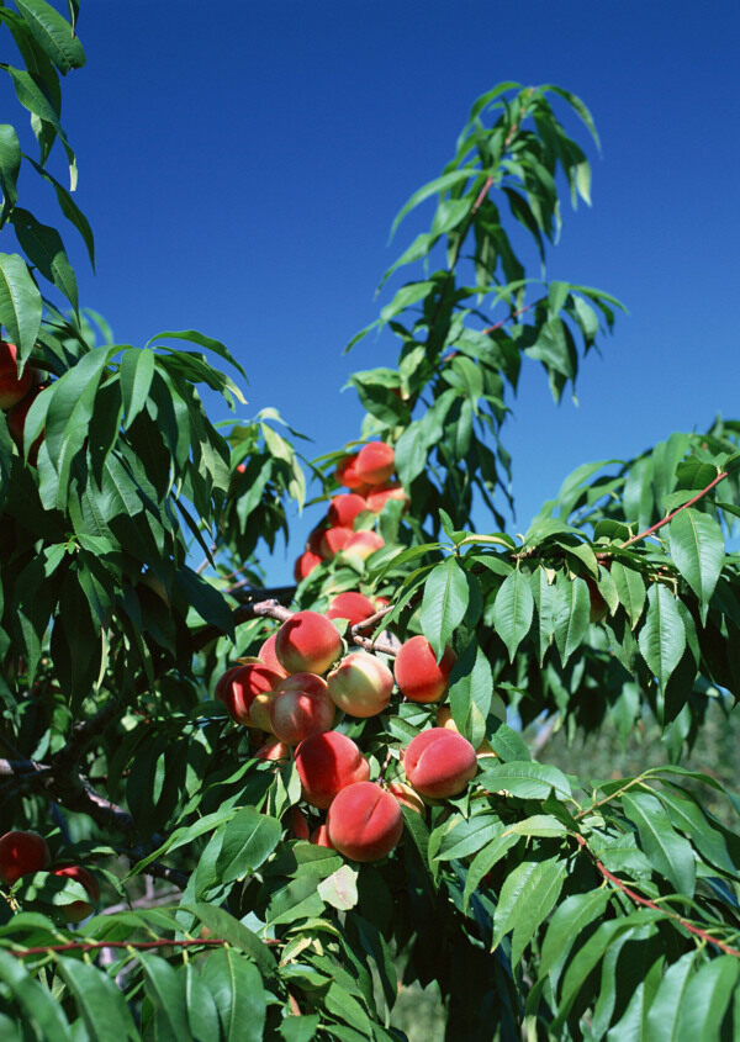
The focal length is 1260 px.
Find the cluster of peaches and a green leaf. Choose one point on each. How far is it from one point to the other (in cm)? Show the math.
Cluster of peaches: at (326, 752), depth ≈ 115.6 cm
Green leaf: at (697, 551), depth ≈ 112.3 cm
Gap across the image ≈ 37.9 cm
Depth gap = 115.6 - 112.3 = 3.3 cm
Distance = √(gap across the image² + depth gap²) = √(37.9² + 3.3²) = 38.0 cm
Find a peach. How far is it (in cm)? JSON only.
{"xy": [364, 821], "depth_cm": 110.6}
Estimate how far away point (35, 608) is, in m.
1.13
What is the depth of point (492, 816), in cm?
109.2
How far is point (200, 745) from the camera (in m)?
1.31
